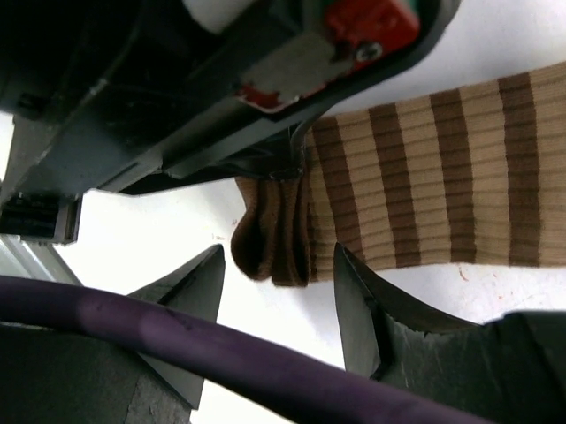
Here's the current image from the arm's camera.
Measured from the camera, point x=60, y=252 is 223 mm away.
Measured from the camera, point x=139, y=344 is 55 mm away.
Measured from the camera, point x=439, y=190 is 149 mm away.
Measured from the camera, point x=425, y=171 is 148 mm away.
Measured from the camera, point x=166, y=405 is 83 mm away.
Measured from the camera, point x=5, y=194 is 69 mm away.
